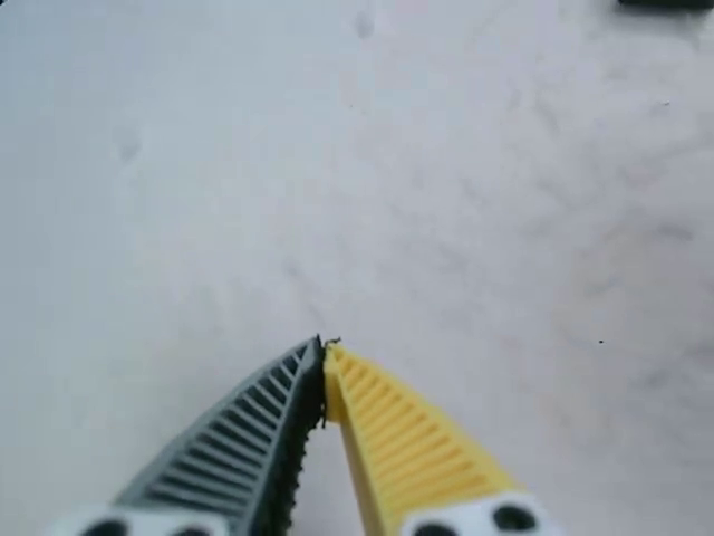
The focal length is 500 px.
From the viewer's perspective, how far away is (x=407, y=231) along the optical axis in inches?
8.12

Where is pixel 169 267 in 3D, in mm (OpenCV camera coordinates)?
(-93, -1, 250)

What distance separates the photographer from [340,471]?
0.591 ft

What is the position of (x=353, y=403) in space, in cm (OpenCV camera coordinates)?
(-0.1, 2.9, 10.9)

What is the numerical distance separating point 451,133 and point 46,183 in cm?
25.6

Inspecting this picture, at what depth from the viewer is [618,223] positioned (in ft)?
0.58

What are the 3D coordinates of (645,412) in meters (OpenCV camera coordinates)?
(0.087, 0.043, 0.152)

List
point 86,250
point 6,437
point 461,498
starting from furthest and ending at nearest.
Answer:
1. point 86,250
2. point 6,437
3. point 461,498

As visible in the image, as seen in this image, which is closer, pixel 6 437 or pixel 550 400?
pixel 550 400

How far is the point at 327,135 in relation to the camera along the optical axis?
243 mm

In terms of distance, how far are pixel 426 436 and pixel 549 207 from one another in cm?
12.1

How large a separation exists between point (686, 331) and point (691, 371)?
12 mm

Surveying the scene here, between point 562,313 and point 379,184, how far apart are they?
9.3 centimetres

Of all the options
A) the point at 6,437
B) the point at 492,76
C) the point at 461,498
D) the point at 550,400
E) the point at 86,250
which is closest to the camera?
the point at 461,498

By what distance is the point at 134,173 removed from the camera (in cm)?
28.8

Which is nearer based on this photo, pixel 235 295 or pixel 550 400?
pixel 550 400

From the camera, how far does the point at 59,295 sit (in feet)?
0.90

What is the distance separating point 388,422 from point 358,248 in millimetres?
118

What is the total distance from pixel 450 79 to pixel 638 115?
0.08 meters

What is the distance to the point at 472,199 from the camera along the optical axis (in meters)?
0.20

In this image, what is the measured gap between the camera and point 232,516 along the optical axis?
3.03 inches

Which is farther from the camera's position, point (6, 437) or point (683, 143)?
point (6, 437)

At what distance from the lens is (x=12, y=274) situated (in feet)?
0.97
